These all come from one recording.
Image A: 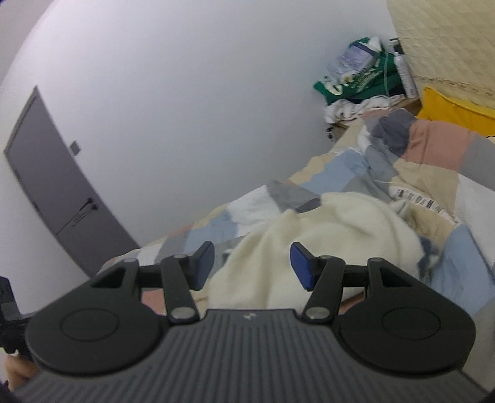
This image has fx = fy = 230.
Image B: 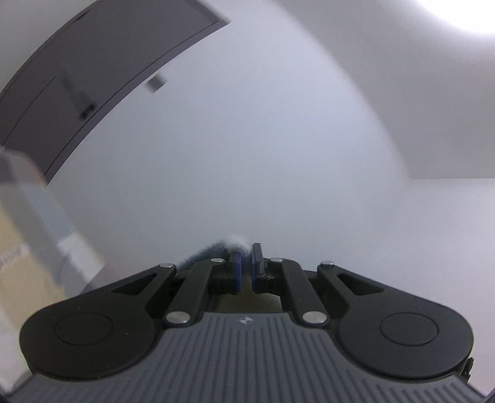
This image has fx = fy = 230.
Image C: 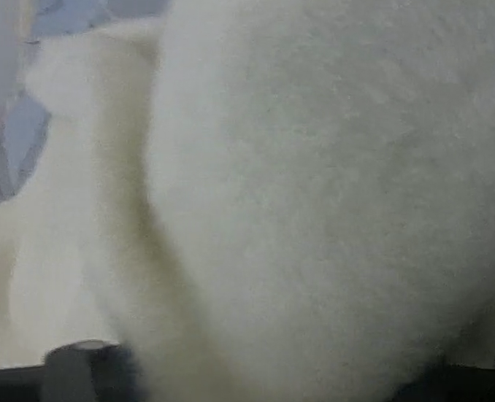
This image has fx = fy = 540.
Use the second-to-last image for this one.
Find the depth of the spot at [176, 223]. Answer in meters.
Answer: Seen from the camera, the spot at [176, 223] lies at a depth of 1.34 metres.
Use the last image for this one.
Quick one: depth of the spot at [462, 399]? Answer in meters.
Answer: By my estimate, the spot at [462, 399] is 0.08 metres from the camera.
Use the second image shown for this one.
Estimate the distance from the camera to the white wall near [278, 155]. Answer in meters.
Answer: Along the camera's viewing axis, the white wall near [278, 155] is 1.52 metres out.
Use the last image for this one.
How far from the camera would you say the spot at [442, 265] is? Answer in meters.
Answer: The spot at [442, 265] has a depth from the camera of 0.08 metres.
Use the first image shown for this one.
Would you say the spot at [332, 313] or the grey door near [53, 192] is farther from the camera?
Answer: Of the pair the spot at [332, 313] and the grey door near [53, 192], the one farther out is the grey door near [53, 192].
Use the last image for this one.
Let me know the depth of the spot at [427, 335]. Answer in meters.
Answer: The camera sees the spot at [427, 335] at a depth of 0.09 metres.
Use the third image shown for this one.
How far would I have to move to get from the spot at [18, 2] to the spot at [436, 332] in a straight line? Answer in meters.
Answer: The Euclidean distance from the spot at [18, 2] to the spot at [436, 332] measures 1.19 metres.
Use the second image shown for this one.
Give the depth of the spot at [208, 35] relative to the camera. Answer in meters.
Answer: The spot at [208, 35] lies at roughly 1.41 metres from the camera.
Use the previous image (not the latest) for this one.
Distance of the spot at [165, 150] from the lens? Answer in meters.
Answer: The image puts the spot at [165, 150] at a depth of 1.32 metres.
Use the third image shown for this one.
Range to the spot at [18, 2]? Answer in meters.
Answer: Measured from the camera, the spot at [18, 2] is 1.05 metres away.
